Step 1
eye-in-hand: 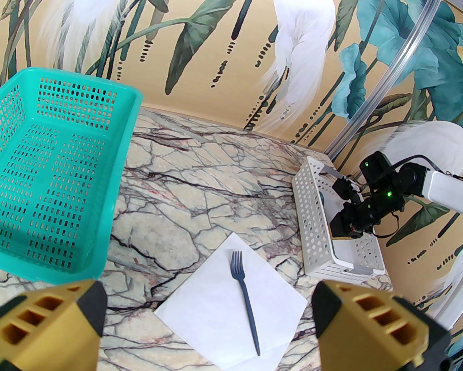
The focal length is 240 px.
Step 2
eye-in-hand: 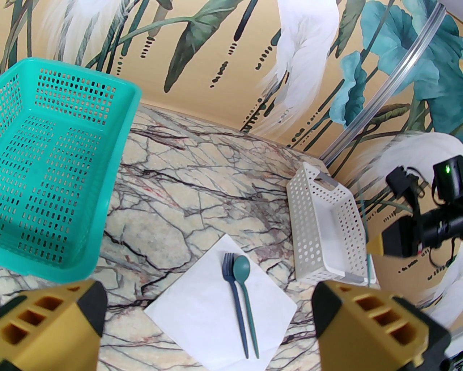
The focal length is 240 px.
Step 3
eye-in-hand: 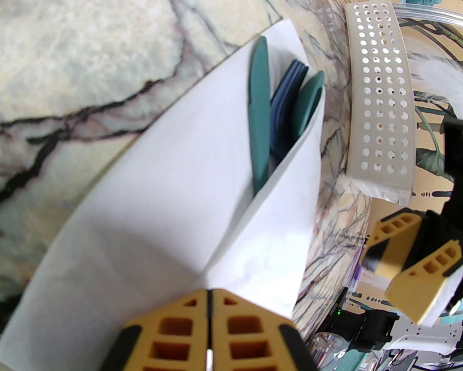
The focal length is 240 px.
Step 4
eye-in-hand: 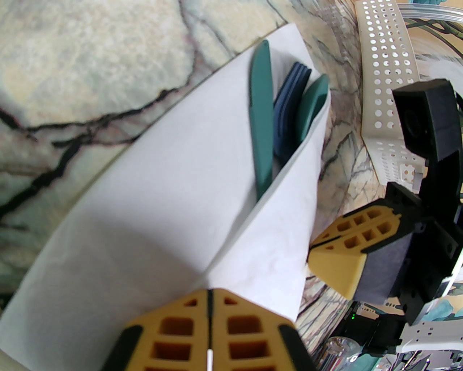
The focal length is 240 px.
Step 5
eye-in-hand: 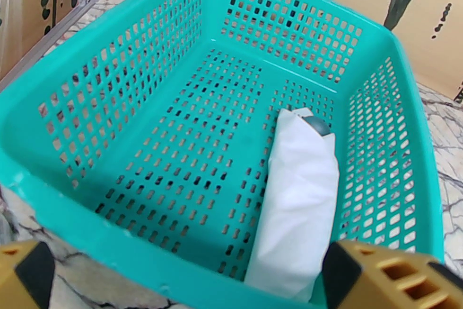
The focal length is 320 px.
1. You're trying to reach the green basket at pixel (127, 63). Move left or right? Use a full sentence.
Compared with the jaws, the green basket at pixel (127, 63) is off to the left.
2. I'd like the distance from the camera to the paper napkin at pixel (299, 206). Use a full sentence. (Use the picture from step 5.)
The camera sees the paper napkin at pixel (299, 206) at a depth of 21.8cm.
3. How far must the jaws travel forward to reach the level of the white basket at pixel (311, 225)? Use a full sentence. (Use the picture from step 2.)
The forward distance from the fingertips along the tool axis to the white basket at pixel (311, 225) is 28.2cm.
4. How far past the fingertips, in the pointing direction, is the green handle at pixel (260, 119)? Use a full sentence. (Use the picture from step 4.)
The forward distance from the fingertips along the tool axis to the green handle at pixel (260, 119) is 3.7cm.
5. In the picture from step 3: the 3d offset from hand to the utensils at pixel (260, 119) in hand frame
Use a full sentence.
The TCP reaches the utensils at pixel (260, 119) after a tool-frame translation of 2.7cm to the right, 6.0cm up and 3.6cm forward.
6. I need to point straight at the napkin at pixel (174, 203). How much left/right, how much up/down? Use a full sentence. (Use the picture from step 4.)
In the plane perpendicular to the gripper's axis, the tool must move to align with the napkin at pixel (174, 203) by 0.7cm to the left and 3.9cm up.
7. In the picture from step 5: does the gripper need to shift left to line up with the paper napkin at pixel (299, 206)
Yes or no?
no
